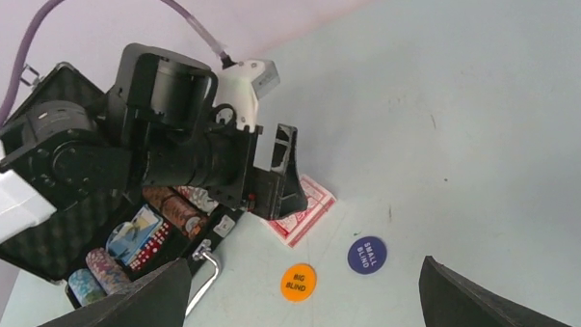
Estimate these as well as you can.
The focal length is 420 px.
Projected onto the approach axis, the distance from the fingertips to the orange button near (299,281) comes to 19.0 cm.
